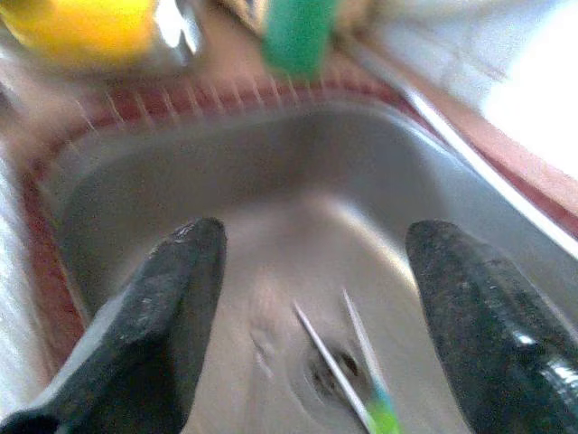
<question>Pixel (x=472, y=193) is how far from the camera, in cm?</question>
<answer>31.6 centimeters</answer>
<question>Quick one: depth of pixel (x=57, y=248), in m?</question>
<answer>0.163 meters</answer>
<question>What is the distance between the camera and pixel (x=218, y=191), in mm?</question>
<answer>346 millimeters</answer>
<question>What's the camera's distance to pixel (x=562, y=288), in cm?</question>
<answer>28.2 centimeters</answer>
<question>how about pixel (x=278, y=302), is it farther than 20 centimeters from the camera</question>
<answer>yes</answer>
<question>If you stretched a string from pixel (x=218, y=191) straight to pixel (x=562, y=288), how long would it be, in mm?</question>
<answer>300 millimeters</answer>
